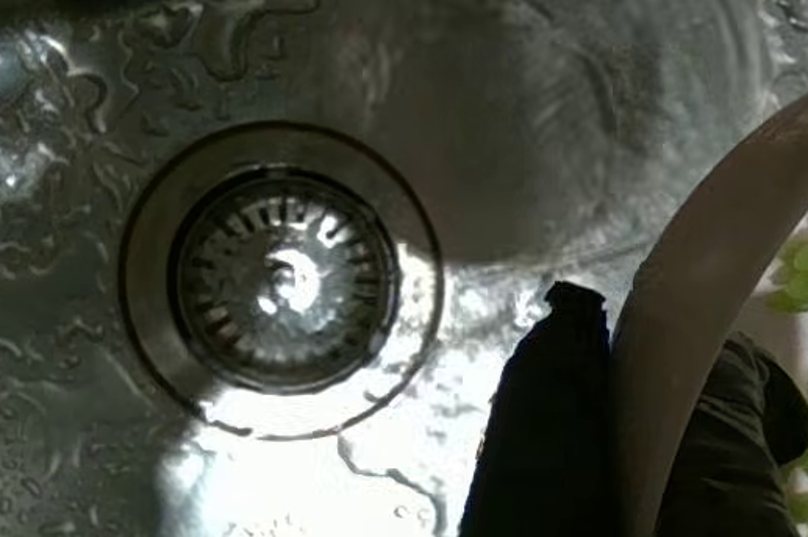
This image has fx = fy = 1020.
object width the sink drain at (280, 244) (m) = 0.11
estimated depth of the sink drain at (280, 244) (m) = 0.37
